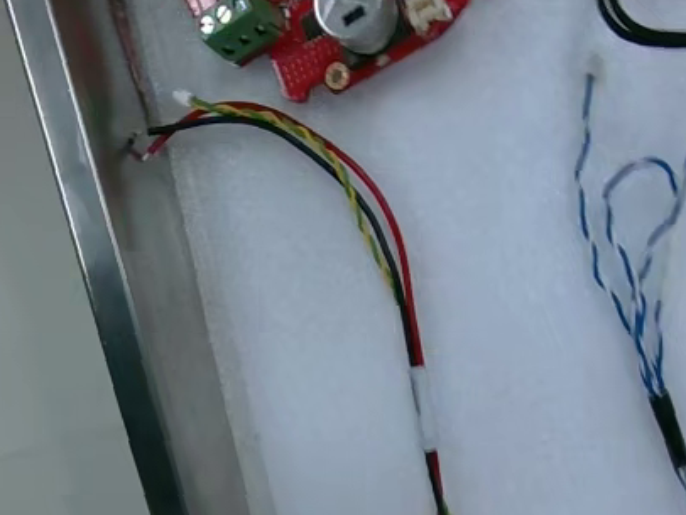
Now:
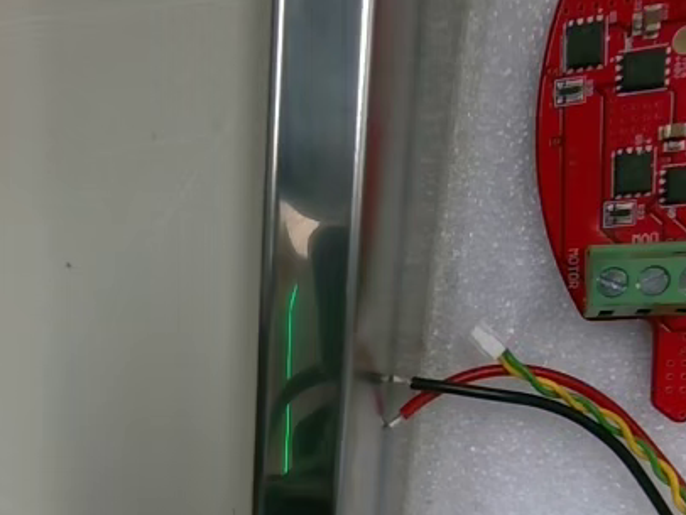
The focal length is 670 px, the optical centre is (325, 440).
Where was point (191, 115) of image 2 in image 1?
[16, 38]
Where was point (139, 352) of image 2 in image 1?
[29, 182]
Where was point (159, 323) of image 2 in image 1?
[34, 161]
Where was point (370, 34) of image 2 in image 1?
out of view
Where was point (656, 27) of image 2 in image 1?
out of view
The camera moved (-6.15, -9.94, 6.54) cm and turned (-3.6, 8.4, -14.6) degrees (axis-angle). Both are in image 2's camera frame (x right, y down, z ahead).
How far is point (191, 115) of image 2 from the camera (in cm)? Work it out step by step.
Match in image 1: (16, 38)
Lens distortion: small
Without the rotation = (16, 38) rotated by (3.6, -8.4, 14.6) degrees = (6, -142)
Parallax in y = -142 - 115 = -257 px
Pixels from centre = -142 - 440 = -582 px
Depth = (focal length · move down - pixels from centre · move ahead) / parallax = (670 · (-9.94) - (-582) · 6.54) / (-257) = (-6659.8 - (-3806.28)) / (-257) = -2853.52 / (-257) = 11.1 cm
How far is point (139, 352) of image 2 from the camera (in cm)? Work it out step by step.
Match in image 1: (29, 182)
Lens distortion: small
Without the rotation = (29, 182) rotated by (3.6, -8.4, 14.6) degrees = (-17, 24)
Parallax in y = 24 - 352 = -328 px
Pixels from centre = 24 - 440 = -416 px
Depth = (focal length · move down - pixels from centre · move ahead) / parallax = (670 · (-9.94) - (-416) · 6.54) / (-328) = (-6659.8 - (-2720.64)) / (-328) = -3939.16 / (-328) = 12.0 cm
